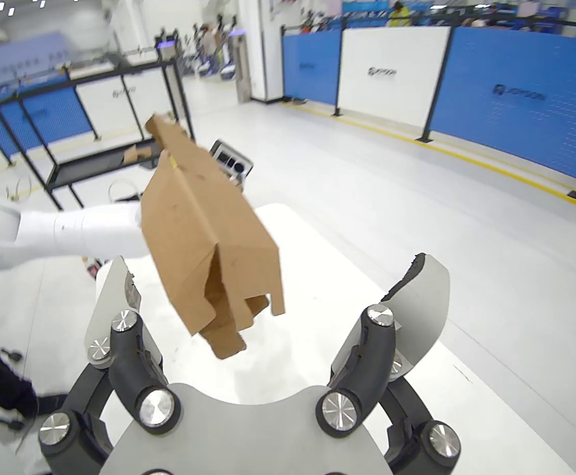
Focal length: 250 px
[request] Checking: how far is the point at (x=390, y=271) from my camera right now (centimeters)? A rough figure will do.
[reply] 138 centimeters
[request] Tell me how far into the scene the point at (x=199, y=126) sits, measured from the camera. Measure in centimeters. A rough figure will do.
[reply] 344 centimeters
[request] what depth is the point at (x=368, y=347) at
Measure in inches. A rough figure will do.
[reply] 3 inches
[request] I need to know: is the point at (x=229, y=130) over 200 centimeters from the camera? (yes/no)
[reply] yes
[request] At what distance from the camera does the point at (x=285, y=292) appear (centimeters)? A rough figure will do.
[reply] 55 centimeters
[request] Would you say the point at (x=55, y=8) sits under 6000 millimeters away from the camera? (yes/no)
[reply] yes
